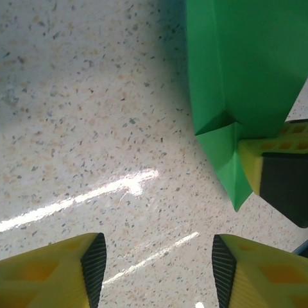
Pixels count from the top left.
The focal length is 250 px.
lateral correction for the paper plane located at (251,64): right
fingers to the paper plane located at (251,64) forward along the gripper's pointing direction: 3.7 inches
